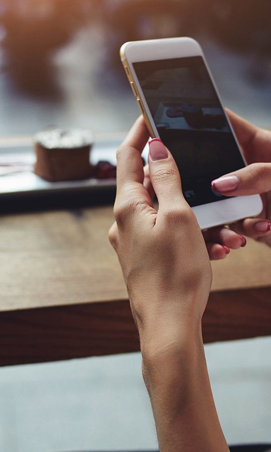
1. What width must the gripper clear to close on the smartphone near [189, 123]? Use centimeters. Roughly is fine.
5
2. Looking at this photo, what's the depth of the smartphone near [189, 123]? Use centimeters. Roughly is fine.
42
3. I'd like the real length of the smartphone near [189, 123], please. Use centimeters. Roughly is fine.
14
